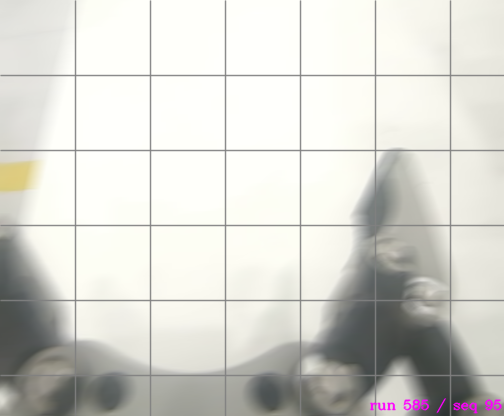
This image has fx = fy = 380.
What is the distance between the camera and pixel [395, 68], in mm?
~341 millimetres
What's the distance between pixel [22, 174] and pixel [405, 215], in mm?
~1208 millimetres
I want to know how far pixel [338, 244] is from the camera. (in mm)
~281 millimetres
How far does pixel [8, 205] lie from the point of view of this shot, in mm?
~1014 millimetres
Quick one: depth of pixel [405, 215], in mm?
~104 millimetres
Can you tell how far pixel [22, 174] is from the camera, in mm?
~1058 millimetres
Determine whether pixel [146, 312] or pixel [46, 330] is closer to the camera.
pixel [46, 330]
